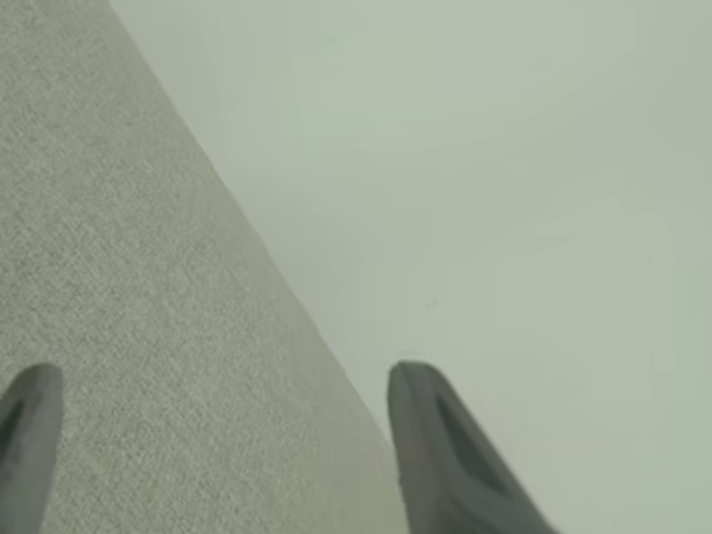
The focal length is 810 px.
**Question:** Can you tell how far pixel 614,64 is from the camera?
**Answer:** 60.1 centimetres

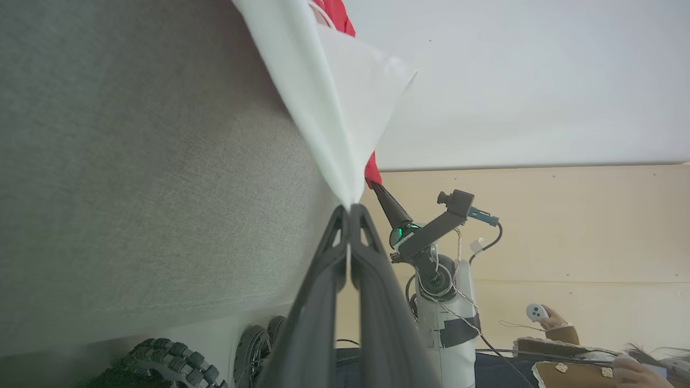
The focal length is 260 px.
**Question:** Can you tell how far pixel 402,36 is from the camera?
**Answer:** 65.9 centimetres

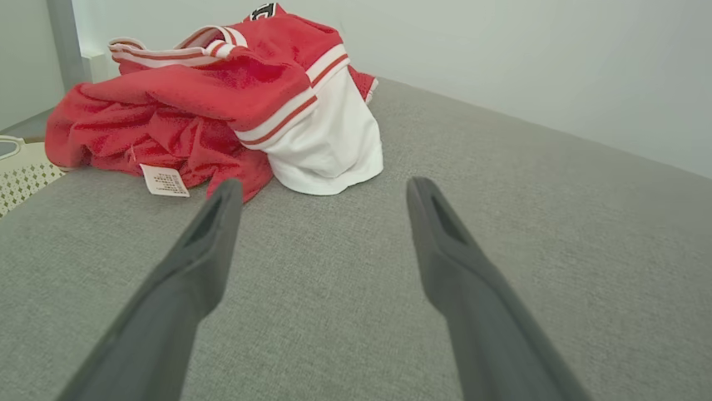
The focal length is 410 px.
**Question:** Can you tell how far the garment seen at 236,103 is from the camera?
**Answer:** 25.3 centimetres

